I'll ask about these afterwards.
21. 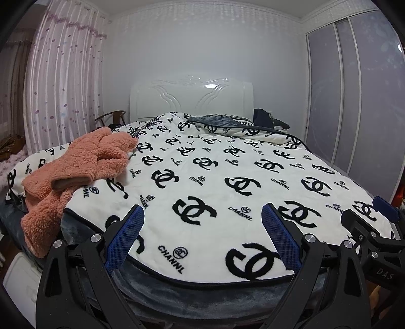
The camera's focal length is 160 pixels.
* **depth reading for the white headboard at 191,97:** 1995 mm
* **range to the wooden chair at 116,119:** 2164 mm
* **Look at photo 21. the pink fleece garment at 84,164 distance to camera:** 318 mm
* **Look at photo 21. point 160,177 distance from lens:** 523 mm
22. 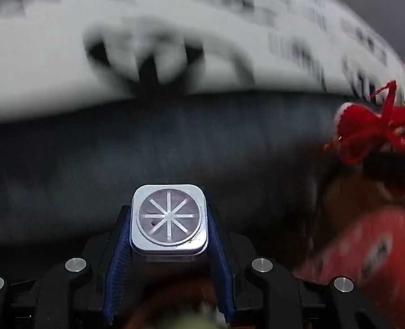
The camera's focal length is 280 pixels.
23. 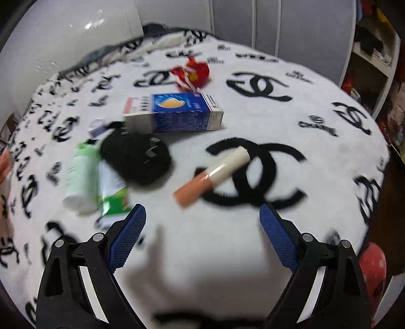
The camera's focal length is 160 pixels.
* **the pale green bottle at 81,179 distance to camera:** 131 mm
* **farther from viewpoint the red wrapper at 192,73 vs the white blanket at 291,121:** The red wrapper
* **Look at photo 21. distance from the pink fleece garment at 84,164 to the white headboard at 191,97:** 1915 mm
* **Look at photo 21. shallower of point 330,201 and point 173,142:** Point 330,201
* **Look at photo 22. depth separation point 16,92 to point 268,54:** 100 mm
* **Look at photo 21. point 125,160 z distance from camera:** 453 mm
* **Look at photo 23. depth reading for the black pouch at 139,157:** 141 mm
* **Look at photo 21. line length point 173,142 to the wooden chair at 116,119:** 1873 mm
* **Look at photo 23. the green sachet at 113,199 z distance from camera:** 150 mm
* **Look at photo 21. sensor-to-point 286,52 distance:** 1783 mm
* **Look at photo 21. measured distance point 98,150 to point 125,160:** 99 mm
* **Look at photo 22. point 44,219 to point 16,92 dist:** 75 mm
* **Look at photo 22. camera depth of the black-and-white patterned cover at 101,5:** 212 mm
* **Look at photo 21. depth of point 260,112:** 1991 mm
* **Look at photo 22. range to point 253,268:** 78 mm
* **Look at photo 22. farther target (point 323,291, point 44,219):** Point 44,219
